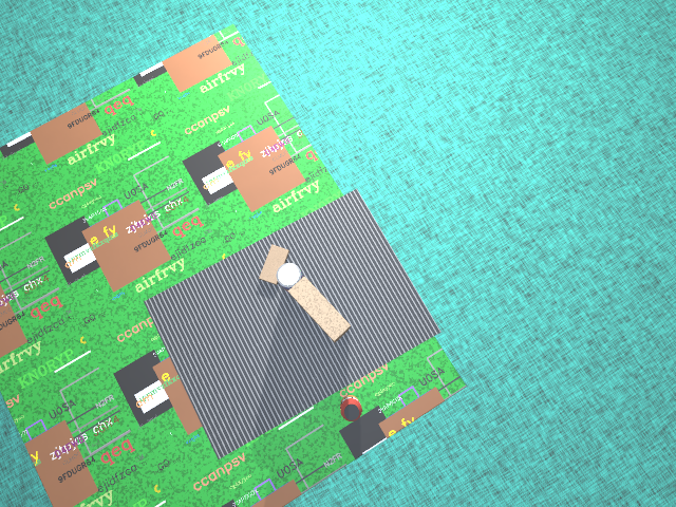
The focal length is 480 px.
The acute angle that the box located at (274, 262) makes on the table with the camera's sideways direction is 71°.
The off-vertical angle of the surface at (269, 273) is 90°.
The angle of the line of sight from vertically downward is 11°.
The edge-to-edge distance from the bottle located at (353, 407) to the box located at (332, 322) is 120 mm.
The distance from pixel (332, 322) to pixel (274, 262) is 264 mm.
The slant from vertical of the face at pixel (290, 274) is 90°.
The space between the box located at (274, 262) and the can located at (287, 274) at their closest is 11 mm.
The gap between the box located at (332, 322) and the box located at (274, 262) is 58 mm.
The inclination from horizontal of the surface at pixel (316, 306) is 0°.
